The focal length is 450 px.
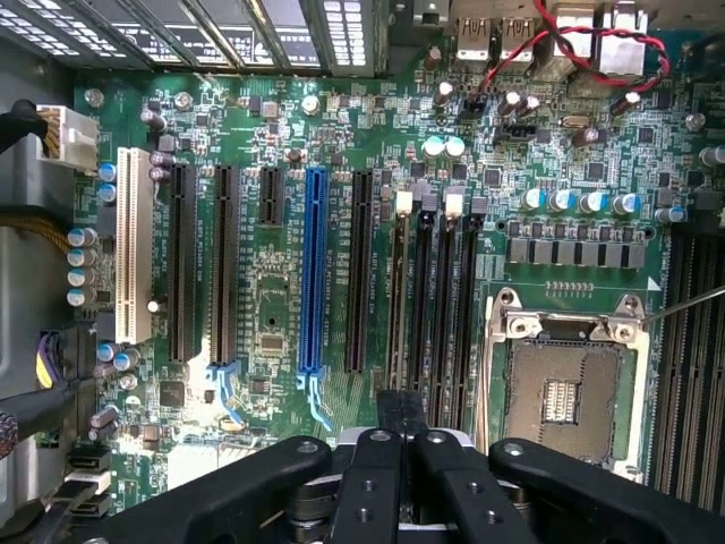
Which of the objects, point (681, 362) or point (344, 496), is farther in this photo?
point (681, 362)

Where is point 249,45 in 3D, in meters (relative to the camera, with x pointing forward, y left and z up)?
(0.197, 0.050, 0.103)

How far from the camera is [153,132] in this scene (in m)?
0.200

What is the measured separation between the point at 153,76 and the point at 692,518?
23.5cm

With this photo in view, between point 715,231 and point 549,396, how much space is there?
0.098 meters

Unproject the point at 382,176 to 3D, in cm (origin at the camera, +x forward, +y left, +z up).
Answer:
(20.0, -0.9, 4.5)

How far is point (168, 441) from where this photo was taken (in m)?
0.212

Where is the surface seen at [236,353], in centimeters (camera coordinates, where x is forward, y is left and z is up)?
(20.7, 5.8, -3.5)

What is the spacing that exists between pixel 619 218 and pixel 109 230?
23.0 centimetres

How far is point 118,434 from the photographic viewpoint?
21.2cm

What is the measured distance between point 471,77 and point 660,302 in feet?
0.434

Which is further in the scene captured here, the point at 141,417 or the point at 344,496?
the point at 141,417

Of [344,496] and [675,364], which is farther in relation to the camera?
[675,364]

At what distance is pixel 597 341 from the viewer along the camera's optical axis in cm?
20.2

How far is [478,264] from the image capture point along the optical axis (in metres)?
0.201

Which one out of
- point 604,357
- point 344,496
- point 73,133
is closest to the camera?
point 344,496

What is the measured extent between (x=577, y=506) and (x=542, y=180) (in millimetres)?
146

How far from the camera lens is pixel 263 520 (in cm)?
9.1

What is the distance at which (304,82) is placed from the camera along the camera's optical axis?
19.8 cm

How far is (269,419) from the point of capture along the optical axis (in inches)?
8.26

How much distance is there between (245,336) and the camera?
20.7 centimetres

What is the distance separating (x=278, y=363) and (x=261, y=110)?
4.54 inches

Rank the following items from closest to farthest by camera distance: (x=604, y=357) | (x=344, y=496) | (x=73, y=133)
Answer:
(x=344, y=496), (x=73, y=133), (x=604, y=357)
